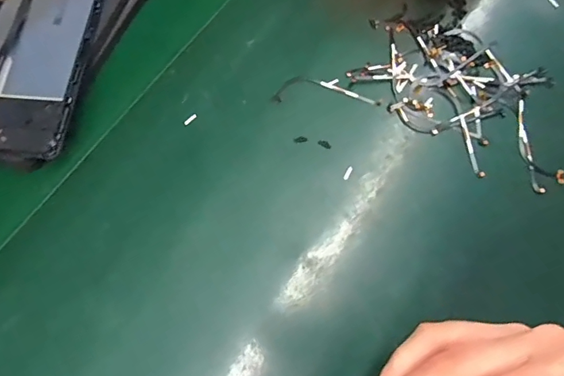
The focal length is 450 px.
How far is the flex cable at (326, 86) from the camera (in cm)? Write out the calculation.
Opposite edges: (271, 98), (382, 102)
Real size ~ 9.0 cm
Apparent size = sqrt((382 - 271)**2 + (102 - 98)**2) = 111 px
Distance from the camera = focal length * real size / apparent size = 450 * 9.0 / 111 = 36.5 cm
